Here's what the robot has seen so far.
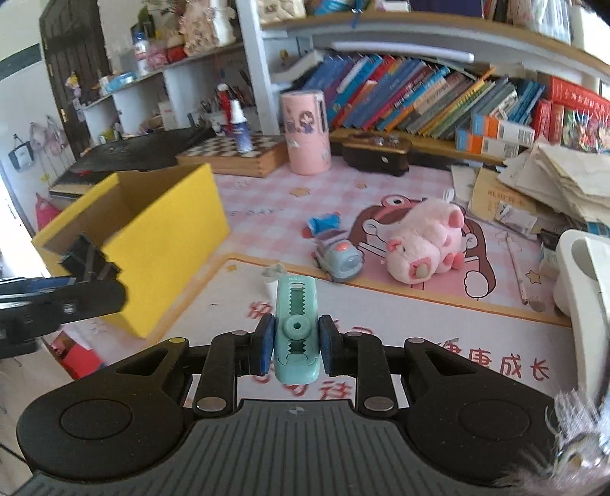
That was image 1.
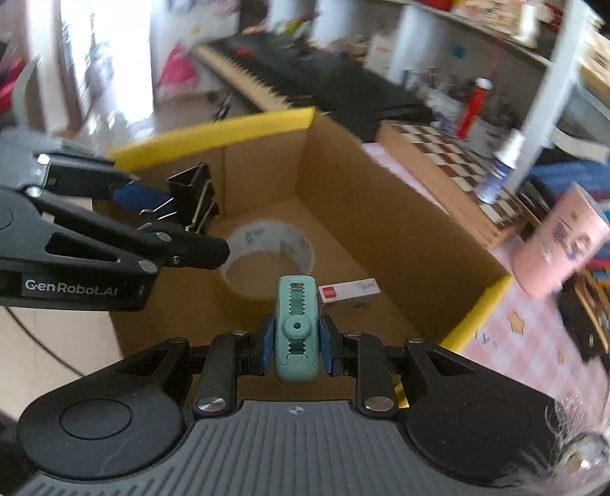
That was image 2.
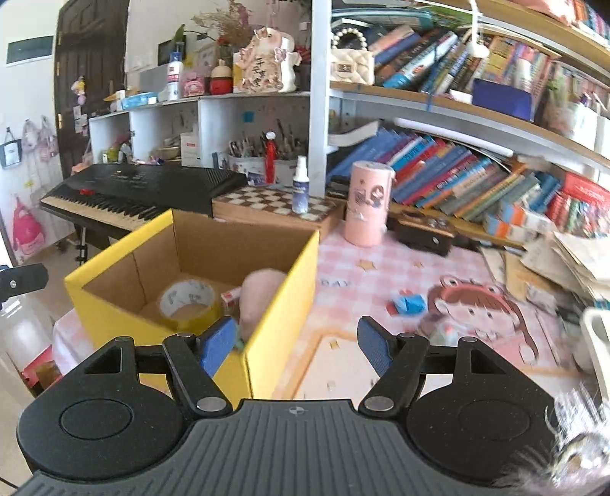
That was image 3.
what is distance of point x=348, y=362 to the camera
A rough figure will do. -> about 31 centimetres
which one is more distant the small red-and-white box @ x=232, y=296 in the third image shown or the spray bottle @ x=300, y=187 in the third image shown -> the spray bottle
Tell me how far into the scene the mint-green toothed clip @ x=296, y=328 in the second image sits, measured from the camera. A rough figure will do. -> about 13 centimetres
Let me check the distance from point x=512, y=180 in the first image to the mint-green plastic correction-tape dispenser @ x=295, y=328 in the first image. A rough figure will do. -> about 50 centimetres
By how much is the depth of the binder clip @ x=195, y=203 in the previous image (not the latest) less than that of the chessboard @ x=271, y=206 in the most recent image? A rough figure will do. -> 46 centimetres
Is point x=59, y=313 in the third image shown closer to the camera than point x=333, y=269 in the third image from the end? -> no
